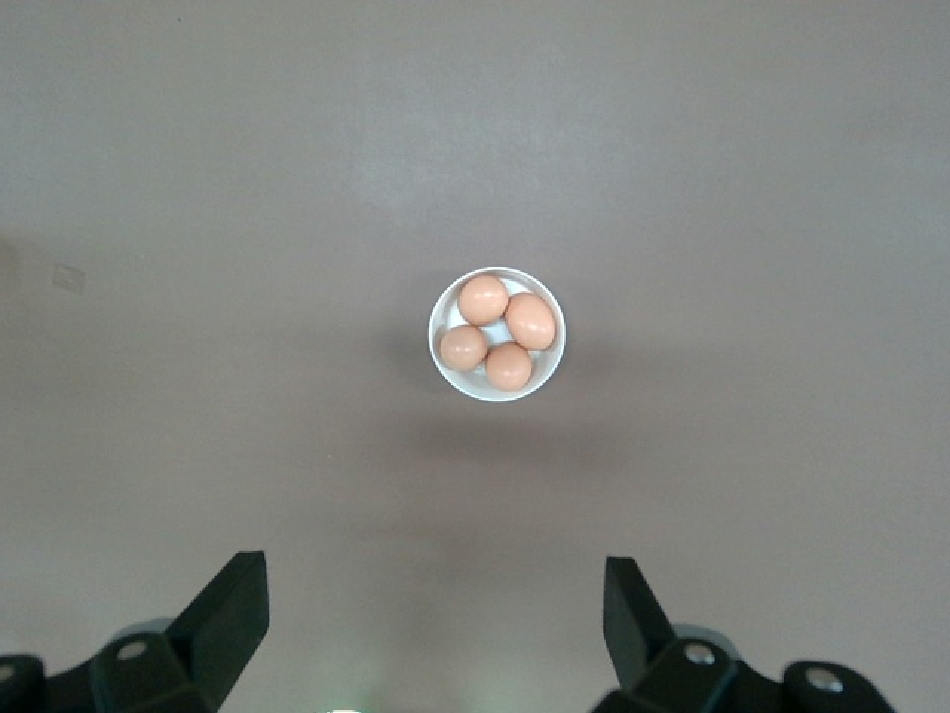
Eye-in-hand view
**Question:** Compute the distance along the gripper's forward axis from the finger tips to the orange-brown egg at [509, 364]. Roughly is fine.
**Answer:** 14 inches.

**Question:** if the hand moves 30 inches straight ahead, does it still fall short of the top egg at [483, 297]
**Answer:** Nope.

**Question:** How far is the white bowl at [472, 385] beyond where the jaws currently end, along the gripper axis? Roughly is fine.
**Answer:** 14 inches.

